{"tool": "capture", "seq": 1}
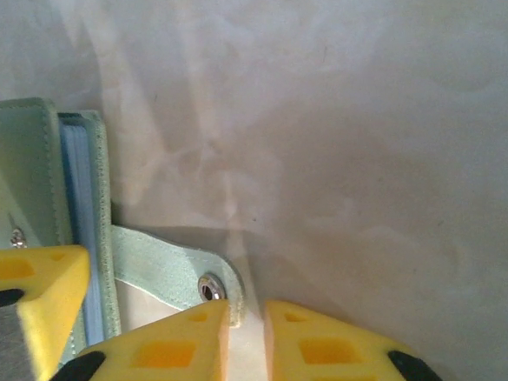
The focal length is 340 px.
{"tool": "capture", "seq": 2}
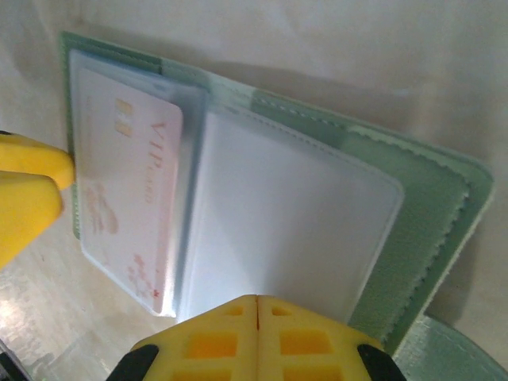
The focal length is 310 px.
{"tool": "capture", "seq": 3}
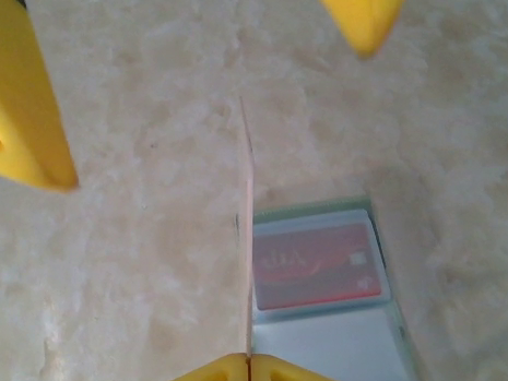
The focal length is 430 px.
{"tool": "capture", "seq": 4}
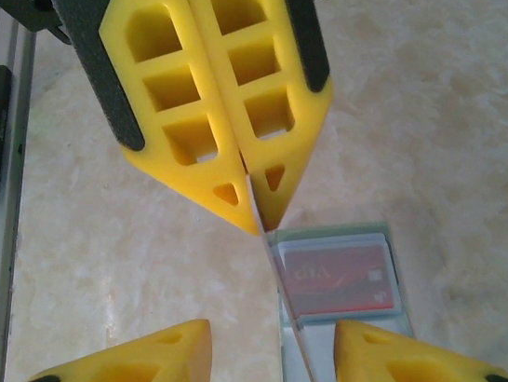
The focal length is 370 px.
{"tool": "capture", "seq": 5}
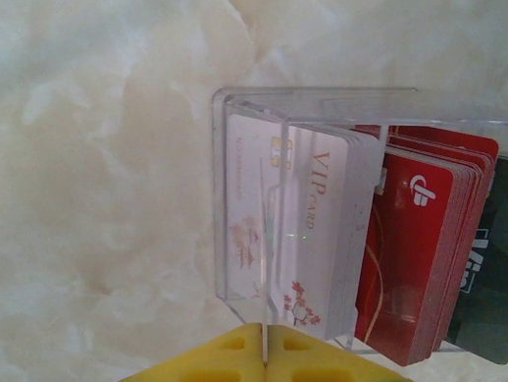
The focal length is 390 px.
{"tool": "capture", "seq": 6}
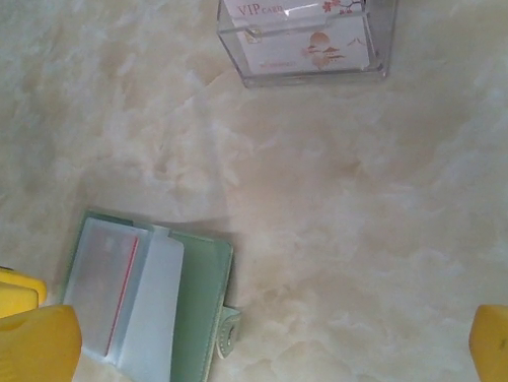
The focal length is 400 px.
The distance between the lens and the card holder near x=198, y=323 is 25.7 centimeters.
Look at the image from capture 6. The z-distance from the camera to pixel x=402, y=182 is 22.2 centimeters.
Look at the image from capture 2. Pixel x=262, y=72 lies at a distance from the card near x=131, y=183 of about 6.1 centimeters.
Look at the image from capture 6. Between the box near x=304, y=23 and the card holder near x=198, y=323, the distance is 19.7 centimeters.
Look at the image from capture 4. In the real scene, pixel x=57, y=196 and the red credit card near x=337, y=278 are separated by 29.2 centimeters, point to point.
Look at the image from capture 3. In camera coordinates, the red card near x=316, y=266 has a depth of 30.0 centimeters.
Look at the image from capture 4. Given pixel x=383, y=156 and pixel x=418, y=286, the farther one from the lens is pixel x=383, y=156.
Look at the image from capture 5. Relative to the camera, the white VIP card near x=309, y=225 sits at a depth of 14.2 centimeters.
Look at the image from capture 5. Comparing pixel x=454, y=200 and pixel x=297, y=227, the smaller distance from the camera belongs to pixel x=454, y=200.
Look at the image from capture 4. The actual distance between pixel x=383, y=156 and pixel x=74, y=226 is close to 31.8 centimeters.
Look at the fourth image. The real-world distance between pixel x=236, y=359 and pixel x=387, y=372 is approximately 25.1 centimeters.
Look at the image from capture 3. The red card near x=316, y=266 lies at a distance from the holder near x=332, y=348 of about 5.6 centimeters.
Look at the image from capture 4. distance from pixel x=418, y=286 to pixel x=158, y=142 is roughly 28.8 centimeters
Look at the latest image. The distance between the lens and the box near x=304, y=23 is 23.6 centimeters.
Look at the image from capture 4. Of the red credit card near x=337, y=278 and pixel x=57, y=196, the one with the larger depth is pixel x=57, y=196.
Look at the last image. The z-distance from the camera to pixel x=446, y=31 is 22.8 centimeters.
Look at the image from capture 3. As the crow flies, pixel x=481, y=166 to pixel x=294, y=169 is 15.0 centimeters.
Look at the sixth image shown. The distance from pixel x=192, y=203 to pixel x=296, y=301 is 10.7 centimeters.
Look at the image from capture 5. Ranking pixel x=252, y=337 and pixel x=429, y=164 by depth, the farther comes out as pixel x=429, y=164.
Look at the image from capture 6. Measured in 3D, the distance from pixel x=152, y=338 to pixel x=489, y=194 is 22.2 centimeters.
